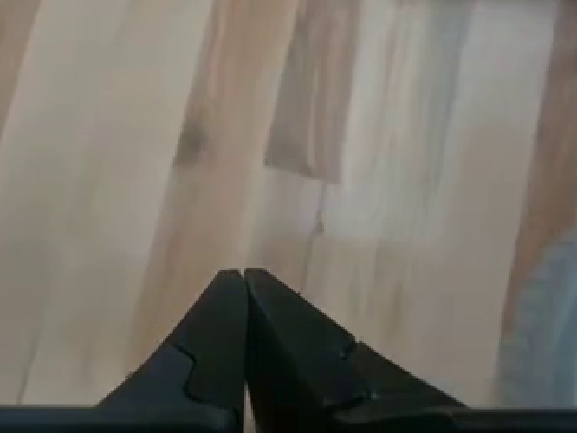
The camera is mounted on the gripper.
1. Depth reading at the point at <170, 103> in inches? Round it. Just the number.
11
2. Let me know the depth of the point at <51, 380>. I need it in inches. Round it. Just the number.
10
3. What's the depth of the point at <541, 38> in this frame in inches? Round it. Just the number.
12
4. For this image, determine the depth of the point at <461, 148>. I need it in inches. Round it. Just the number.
12
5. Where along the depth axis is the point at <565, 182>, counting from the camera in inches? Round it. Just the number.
12
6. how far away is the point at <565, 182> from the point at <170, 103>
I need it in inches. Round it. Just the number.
8
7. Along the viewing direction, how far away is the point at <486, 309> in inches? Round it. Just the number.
12
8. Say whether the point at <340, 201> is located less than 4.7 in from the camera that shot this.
no
